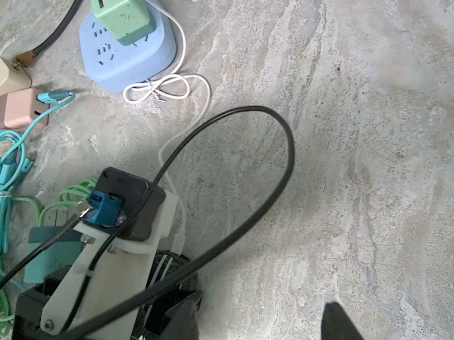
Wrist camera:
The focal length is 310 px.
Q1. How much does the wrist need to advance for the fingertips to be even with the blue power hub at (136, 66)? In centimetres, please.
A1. 26.7 centimetres

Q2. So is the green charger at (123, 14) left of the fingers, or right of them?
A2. left

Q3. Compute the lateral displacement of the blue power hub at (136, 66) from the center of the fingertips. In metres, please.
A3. 0.130 metres left

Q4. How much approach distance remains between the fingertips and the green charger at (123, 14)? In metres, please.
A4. 0.257 metres

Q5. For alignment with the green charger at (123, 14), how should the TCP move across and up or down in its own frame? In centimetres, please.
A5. 13.1 centimetres left and 6.3 centimetres up

